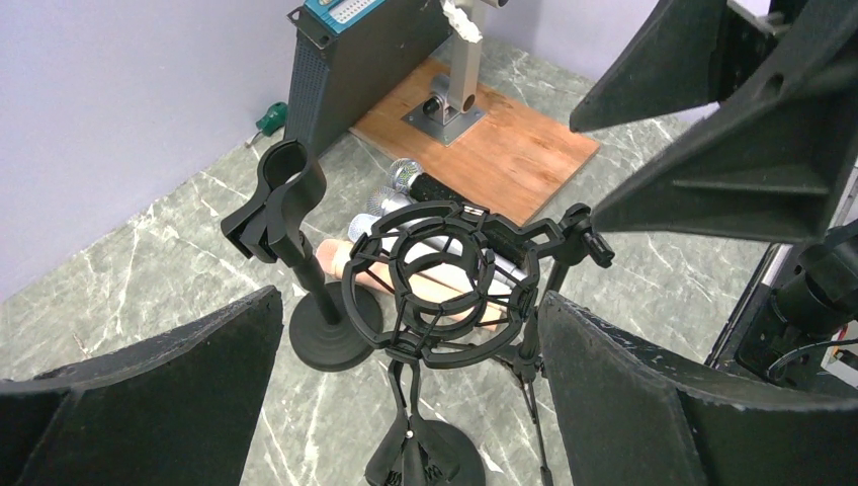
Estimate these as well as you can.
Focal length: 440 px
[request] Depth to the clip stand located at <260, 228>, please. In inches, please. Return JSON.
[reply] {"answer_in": 12.4}
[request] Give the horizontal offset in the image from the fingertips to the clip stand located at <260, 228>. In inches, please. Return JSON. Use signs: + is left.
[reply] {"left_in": 4.6}
